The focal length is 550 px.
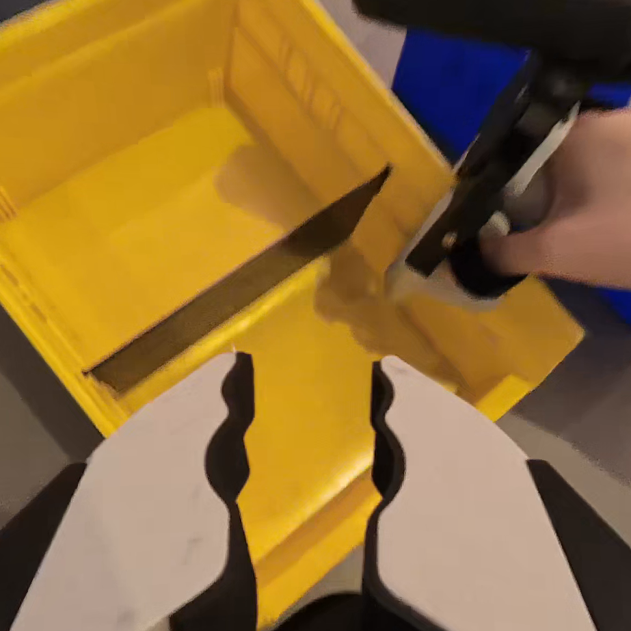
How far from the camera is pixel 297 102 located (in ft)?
1.19

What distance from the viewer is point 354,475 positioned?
33.7 centimetres

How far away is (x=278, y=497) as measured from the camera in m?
0.32

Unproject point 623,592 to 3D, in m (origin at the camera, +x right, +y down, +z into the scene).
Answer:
(0.040, 0.036, 0.066)

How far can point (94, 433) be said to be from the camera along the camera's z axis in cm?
31.8

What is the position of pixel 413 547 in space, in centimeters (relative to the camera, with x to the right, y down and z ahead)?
(1.4, 3.3, 7.3)

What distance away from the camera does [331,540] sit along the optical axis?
0.28m

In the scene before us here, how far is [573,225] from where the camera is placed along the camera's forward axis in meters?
0.25

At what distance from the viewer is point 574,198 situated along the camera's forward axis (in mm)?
259

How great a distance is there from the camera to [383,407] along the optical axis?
0.11 m

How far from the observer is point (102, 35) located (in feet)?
1.01
